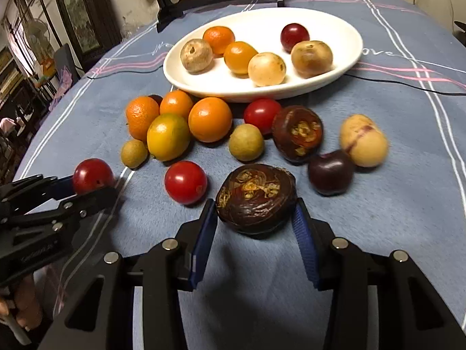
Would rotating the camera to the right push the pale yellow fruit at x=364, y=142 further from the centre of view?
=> no
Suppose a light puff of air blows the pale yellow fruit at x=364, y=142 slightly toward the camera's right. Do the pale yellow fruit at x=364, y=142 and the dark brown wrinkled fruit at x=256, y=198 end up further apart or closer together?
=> further apart
